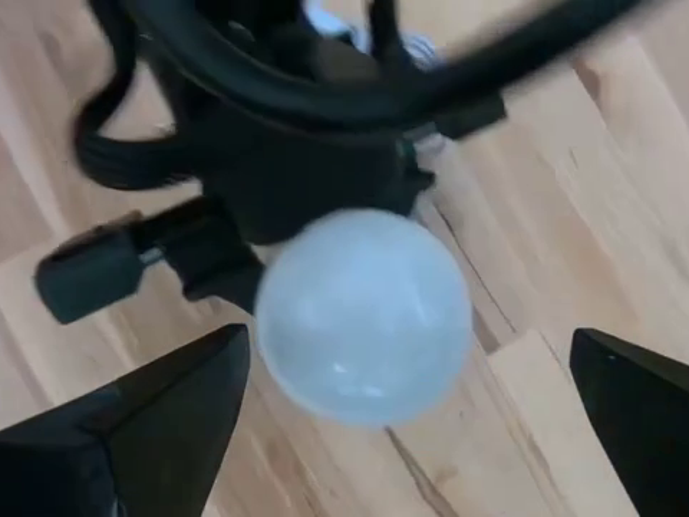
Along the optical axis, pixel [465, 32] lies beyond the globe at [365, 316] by 15.4 centimetres.
